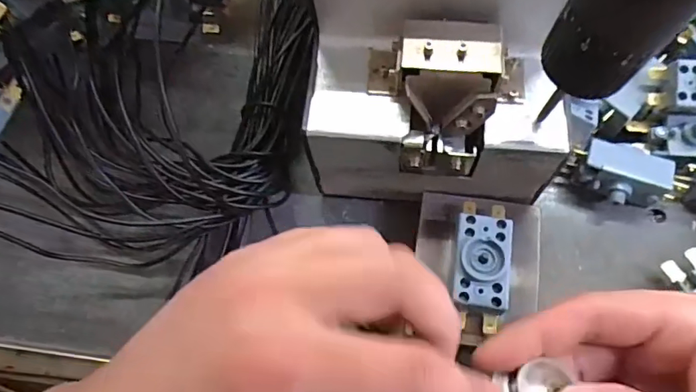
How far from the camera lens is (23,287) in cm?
30.1

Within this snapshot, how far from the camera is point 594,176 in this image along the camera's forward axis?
28.2 centimetres

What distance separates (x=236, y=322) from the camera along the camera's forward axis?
0.140m

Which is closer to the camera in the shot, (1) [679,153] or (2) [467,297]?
(2) [467,297]

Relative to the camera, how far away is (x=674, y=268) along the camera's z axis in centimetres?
26.3

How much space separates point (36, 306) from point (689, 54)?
0.432 m

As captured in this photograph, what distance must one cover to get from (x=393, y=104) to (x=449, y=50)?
3.8 centimetres

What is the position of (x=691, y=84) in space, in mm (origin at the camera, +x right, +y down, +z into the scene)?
(195, -63, 270)

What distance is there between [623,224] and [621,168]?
39 millimetres

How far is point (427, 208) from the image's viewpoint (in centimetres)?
27.5

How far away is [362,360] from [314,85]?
0.500 ft

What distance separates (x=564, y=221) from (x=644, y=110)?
0.083m

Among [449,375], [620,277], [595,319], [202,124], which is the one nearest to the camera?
[449,375]

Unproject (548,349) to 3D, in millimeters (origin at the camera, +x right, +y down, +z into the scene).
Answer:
(72, 55, 174)

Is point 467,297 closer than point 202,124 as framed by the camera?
Yes

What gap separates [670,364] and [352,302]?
0.115m

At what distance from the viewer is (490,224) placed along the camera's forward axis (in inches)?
9.82

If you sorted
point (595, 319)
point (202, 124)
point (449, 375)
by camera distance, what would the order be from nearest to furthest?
1. point (449, 375)
2. point (595, 319)
3. point (202, 124)

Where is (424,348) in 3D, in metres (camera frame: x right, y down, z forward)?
(0.022, 0.043, 0.139)

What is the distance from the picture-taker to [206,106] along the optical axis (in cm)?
34.6

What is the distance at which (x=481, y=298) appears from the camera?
23.6cm

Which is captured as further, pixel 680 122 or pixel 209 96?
pixel 209 96

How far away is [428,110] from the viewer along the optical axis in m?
0.231
